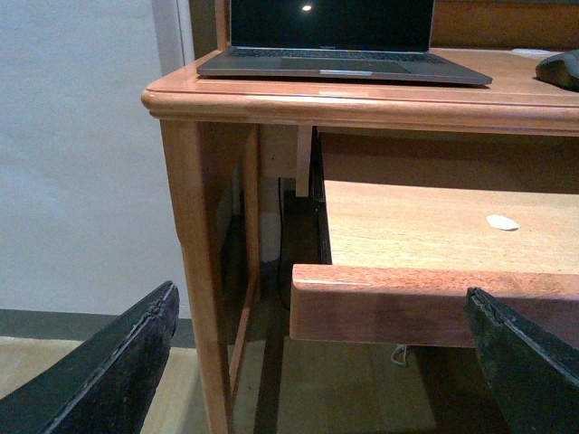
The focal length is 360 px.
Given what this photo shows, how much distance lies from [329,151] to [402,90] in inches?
4.15

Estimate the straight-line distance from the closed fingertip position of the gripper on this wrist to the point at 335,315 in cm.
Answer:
11.1

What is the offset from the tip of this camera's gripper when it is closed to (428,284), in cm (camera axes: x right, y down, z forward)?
(6.8, 1.3, 9.8)

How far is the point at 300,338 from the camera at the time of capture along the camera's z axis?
0.710ft

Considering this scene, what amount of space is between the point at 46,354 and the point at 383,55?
3.492 ft

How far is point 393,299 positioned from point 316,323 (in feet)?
0.151

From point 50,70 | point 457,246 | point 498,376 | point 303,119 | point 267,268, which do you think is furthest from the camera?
point 267,268

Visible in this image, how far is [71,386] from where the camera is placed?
62 millimetres

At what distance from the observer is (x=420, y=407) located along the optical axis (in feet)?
2.846

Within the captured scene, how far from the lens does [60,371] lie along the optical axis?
0.215ft

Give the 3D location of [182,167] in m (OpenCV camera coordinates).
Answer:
(-0.107, -0.055, 0.361)

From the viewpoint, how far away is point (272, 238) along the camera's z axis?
1.121 meters

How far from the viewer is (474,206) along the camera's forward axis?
0.318 meters

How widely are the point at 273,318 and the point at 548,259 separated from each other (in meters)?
0.915

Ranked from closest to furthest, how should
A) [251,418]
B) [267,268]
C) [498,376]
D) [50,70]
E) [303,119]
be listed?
[498,376], [303,119], [50,70], [251,418], [267,268]

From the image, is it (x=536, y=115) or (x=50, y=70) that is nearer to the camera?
(x=536, y=115)

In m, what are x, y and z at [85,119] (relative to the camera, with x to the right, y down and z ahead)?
(-0.362, -0.182, 0.636)

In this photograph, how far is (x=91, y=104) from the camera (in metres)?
0.623

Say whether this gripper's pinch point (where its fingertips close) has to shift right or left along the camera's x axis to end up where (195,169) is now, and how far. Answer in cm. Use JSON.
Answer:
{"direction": "left", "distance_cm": 10.3}

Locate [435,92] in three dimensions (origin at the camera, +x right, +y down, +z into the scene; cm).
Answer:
(13.5, -12.0, 33.2)

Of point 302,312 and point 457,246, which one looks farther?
point 457,246

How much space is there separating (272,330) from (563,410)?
1035mm

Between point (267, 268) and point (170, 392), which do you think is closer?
point (170, 392)

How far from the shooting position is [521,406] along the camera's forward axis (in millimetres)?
80

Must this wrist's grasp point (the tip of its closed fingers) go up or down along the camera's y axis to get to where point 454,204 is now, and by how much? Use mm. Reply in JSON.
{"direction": "up", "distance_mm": 37}

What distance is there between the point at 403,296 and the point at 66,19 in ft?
2.131

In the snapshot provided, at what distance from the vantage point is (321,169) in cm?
36.4
